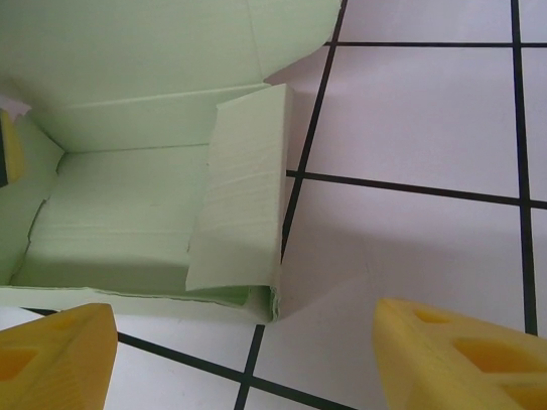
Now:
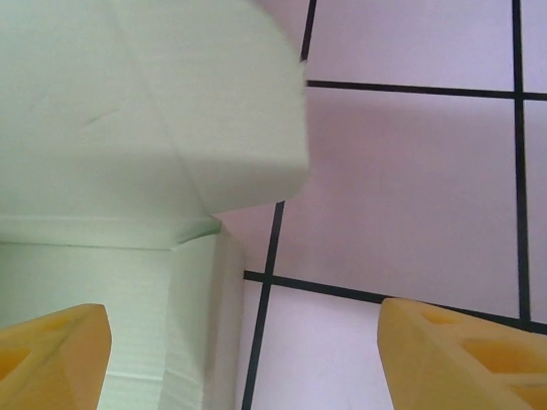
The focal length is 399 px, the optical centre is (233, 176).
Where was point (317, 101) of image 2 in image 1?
[347, 54]
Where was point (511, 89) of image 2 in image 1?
[510, 40]
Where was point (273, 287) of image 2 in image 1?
[304, 180]
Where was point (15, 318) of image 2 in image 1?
[85, 208]
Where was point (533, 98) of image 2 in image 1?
[529, 46]
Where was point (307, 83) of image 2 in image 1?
[339, 43]
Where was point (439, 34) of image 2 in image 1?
[449, 8]
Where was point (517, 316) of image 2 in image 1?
[517, 196]
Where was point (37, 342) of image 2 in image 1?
on the gripper
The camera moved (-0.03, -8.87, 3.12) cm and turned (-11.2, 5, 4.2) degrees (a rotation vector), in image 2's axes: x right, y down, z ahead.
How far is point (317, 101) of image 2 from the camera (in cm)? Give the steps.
Same point in image 1: (347, 54)
Lens distortion: small
Corrected for the turn = (347, 54) rotated by (11.2, -5, -4.2) degrees = (305, -42)
Shift in y = -42 - 101 = -143 px
Pixels from centre = -42 - 176 = -218 px
Depth = (focal length · move down - pixels from centre · move ahead) / shift = (399 · (-8.87) - (-218) · 3.12) / (-143) = (-3539.13 - (-680.16)) / (-143) = -2858.97 / (-143) = 20.0 cm
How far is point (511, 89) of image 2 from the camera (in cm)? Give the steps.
Same point in image 1: (510, 40)
Lens distortion: small
Corrected for the turn = (510, 40) rotated by (11.2, -5, -4.2) degrees = (470, -64)
Shift in y = -64 - 89 = -153 px
Pixels from centre = -64 - 176 = -240 px
Depth = (focal length · move down - pixels from centre · move ahead) / shift = (399 · (-8.87) - (-240) · 3.12) / (-153) = (-3539.13 - (-748.8)) / (-153) = -2790.33 / (-153) = 18.2 cm
